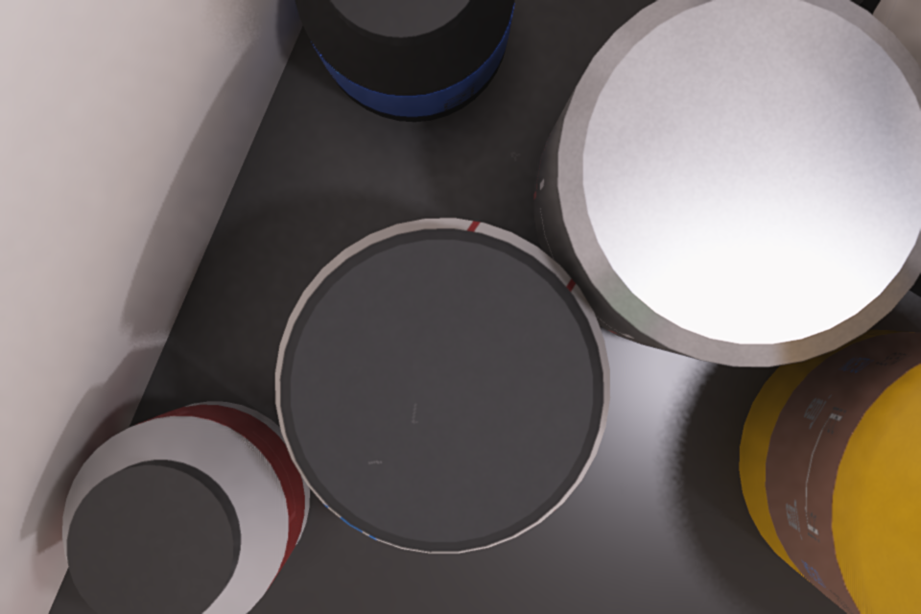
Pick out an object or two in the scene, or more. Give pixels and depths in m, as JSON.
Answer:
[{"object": "can", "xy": [739, 178], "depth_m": 0.337}]

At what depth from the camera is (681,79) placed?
337 mm

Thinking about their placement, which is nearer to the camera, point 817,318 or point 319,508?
point 817,318

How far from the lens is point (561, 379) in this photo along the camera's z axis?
1.143ft

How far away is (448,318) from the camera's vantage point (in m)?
0.348

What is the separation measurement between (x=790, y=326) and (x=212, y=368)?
16.5 cm

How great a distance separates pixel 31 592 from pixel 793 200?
0.601 feet

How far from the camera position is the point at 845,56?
337 millimetres

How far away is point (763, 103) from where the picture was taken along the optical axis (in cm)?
33.7

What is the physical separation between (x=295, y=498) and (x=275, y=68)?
96mm

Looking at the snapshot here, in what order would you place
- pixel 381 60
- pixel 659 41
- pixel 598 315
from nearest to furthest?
pixel 659 41 → pixel 381 60 → pixel 598 315

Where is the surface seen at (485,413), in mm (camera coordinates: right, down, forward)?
(4, 18, 348)

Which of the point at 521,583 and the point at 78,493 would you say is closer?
the point at 78,493

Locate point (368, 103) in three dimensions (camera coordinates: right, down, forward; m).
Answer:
(-0.020, -0.044, 0.434)

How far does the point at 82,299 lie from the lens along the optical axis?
1.104 ft

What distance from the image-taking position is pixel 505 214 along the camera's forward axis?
0.459 meters

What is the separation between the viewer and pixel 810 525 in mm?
367

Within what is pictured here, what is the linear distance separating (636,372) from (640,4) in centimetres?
8.3
